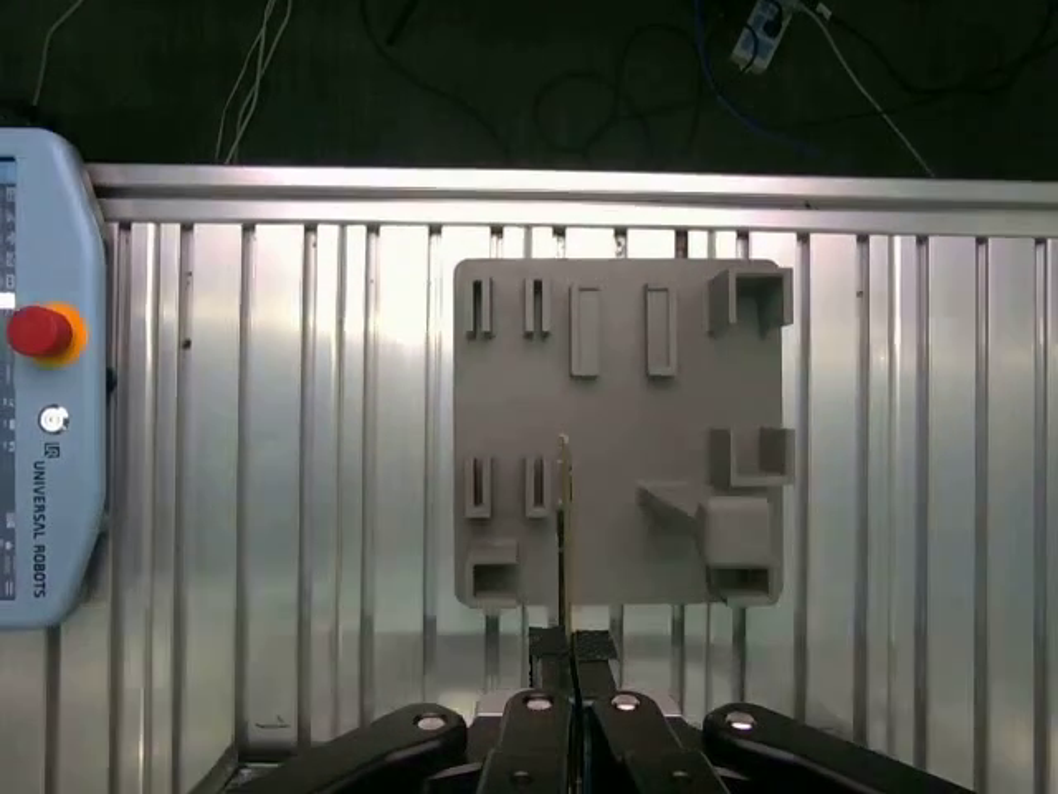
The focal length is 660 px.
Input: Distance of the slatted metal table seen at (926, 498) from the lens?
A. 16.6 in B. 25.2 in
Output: A.
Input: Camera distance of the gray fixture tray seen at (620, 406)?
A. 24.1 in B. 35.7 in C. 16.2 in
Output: C.
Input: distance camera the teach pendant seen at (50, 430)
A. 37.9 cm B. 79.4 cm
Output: A.
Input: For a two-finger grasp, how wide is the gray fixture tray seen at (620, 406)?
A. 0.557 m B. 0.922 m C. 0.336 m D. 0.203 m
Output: D.
